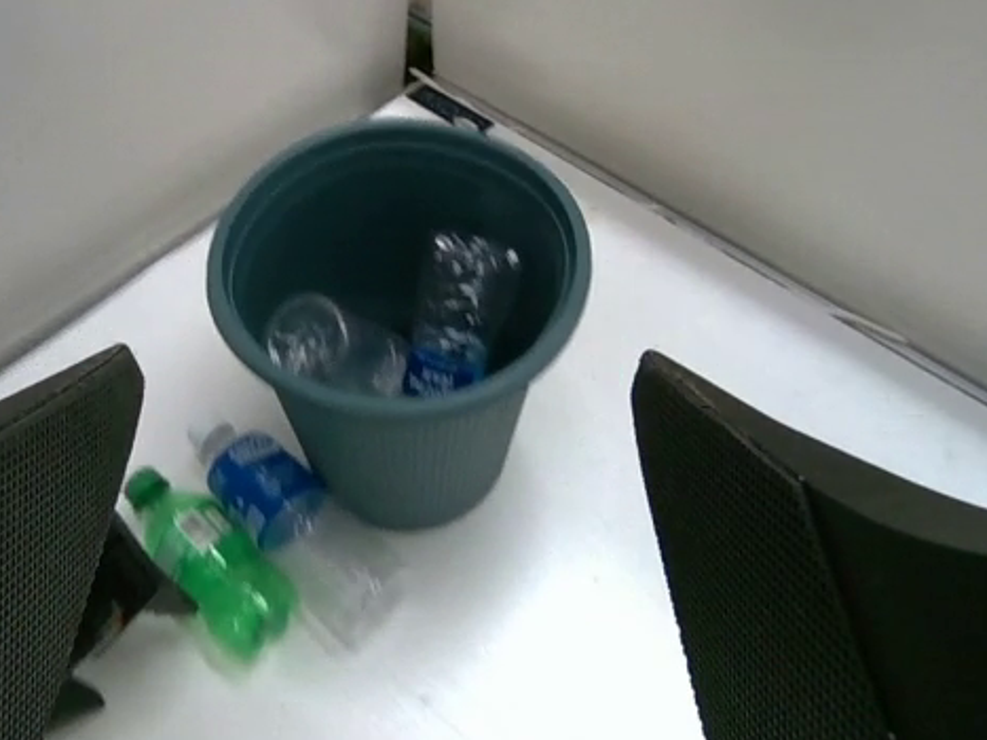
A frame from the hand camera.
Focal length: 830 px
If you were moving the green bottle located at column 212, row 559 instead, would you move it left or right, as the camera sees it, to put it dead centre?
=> Right.
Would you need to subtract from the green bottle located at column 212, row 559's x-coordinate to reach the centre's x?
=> No.
